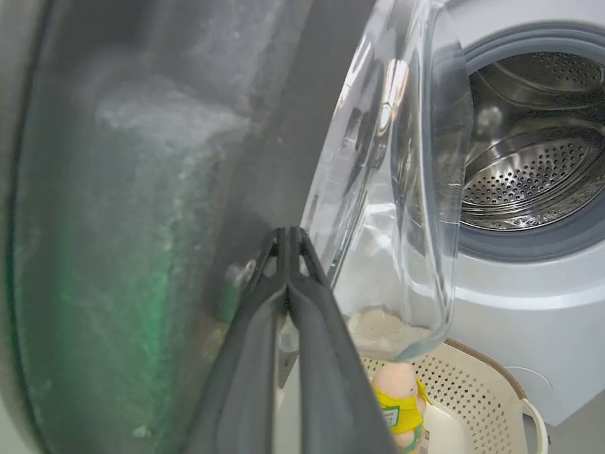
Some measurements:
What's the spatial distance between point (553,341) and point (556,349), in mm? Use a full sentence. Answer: From point (553,341) to point (556,349) it is 17 millimeters.
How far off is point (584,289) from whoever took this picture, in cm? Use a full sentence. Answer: Point (584,289) is at a depth of 46.9 centimeters.
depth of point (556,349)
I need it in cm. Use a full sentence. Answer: Point (556,349) has a depth from the camera of 51.8 centimeters.
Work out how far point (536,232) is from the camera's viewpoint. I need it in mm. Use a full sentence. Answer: From where the picture was taken, point (536,232) is about 485 millimeters away.
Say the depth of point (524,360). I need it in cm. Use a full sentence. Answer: In this image, the depth of point (524,360) is roughly 55.6 centimeters.
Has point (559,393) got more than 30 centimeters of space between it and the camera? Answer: yes
